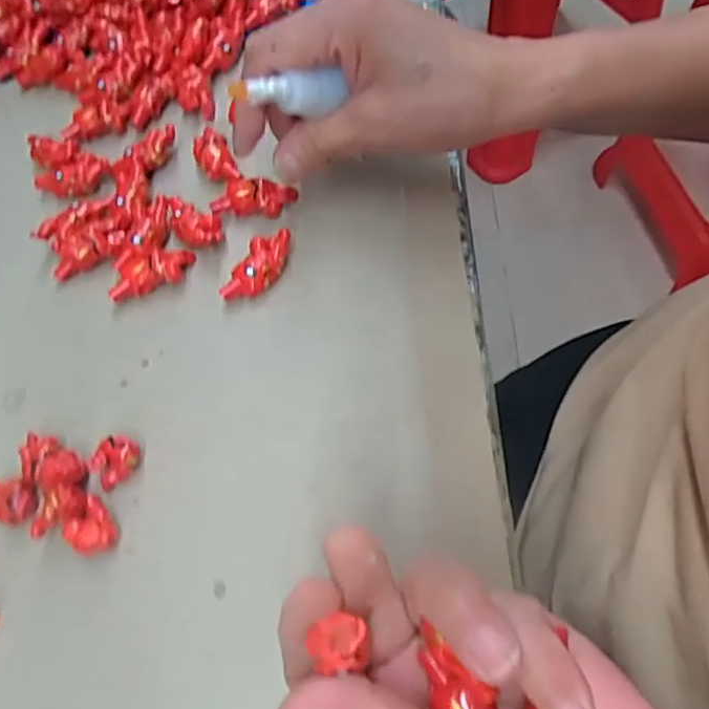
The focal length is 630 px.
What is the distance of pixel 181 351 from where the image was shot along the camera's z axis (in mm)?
296

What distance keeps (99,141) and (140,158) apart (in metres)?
0.042

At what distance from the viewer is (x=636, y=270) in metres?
1.038

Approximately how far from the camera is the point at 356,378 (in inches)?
11.32

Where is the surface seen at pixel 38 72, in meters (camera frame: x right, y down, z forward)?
(-0.184, -0.164, 0.373)

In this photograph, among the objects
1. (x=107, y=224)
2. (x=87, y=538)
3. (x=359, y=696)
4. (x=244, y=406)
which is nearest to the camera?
(x=359, y=696)

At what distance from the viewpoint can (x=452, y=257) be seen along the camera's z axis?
318mm

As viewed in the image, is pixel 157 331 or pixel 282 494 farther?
pixel 157 331

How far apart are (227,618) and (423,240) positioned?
196 mm

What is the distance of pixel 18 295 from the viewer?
0.326 metres

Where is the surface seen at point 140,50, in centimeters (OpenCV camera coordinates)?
(-12.1, -17.1, 36.0)

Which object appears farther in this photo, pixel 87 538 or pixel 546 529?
pixel 546 529

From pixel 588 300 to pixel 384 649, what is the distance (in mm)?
972

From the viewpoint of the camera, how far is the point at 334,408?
0.280 meters

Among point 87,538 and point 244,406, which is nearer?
point 87,538

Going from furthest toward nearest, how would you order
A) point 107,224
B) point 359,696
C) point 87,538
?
point 107,224, point 87,538, point 359,696

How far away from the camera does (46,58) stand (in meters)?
0.367

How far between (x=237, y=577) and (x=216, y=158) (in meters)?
0.205

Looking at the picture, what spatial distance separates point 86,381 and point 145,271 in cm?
5.8

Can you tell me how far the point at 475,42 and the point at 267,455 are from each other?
7.66 inches

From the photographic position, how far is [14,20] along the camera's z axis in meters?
0.386

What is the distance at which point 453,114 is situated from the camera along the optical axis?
26.6 cm

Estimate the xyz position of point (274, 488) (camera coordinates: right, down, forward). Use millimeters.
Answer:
(-34, 56, 267)
